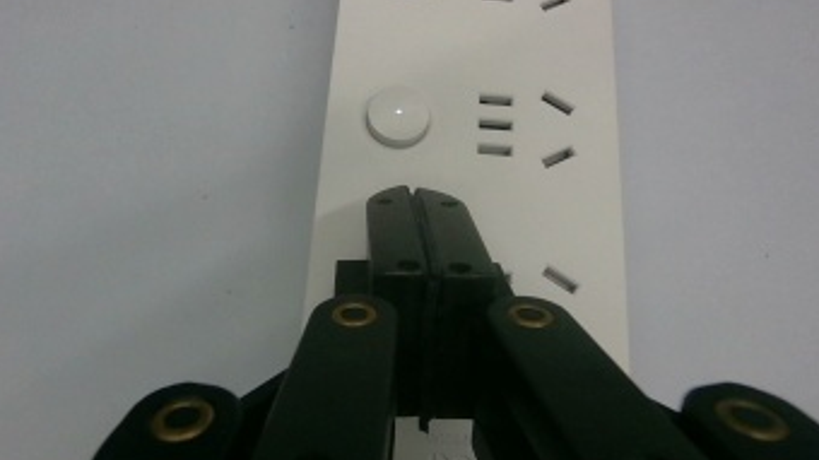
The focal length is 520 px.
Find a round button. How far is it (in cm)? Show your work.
Position in the image: (398, 114)
Edges: (367, 116), (429, 116)
Span in pixels = 429 − 367 = 62 px
True span ≈ 1.5 cm
Distance = focal length × true span / span in pixels = 520 × 1.5 / 62 = 12.6 cm
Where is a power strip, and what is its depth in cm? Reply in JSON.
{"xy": [473, 107], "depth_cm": 12.4}
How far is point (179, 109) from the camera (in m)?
0.155
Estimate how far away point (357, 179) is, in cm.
11.5
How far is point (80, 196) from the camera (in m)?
0.147
